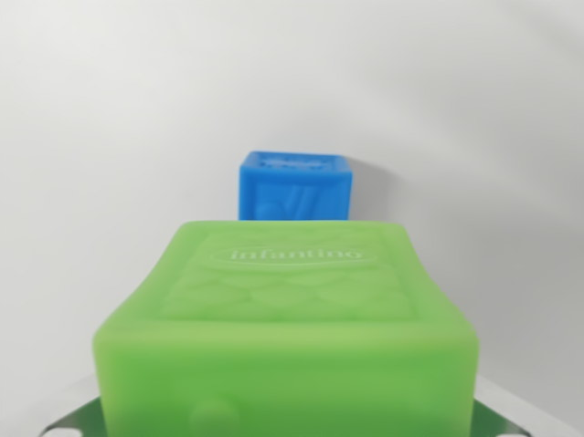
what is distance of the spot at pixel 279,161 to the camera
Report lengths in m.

0.24 meters from the camera.

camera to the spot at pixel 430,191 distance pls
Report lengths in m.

The spot at pixel 430,191 sits about 0.27 meters away.

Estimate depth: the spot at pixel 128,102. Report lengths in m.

0.26 meters from the camera.

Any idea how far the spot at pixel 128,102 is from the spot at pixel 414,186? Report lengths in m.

Estimated: 0.17 meters.

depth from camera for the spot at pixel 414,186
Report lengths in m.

Maybe 0.27 meters.

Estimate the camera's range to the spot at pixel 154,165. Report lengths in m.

It's roughly 0.27 meters from the lens.

